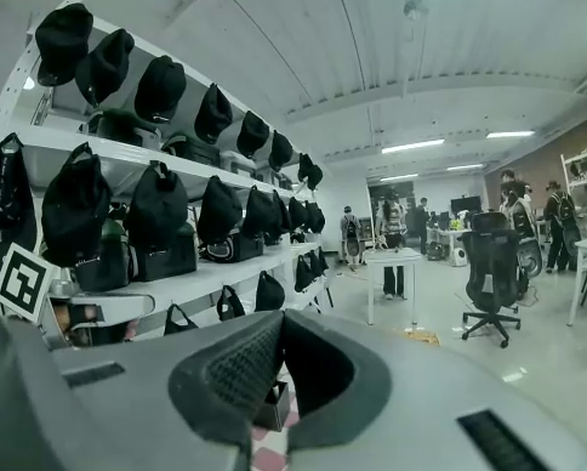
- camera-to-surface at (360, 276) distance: 3.69 meters
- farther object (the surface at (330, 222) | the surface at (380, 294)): the surface at (330, 222)
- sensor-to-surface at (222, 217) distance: 0.58 meters
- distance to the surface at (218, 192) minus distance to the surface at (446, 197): -3.18 meters
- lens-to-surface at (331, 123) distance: 2.67 meters
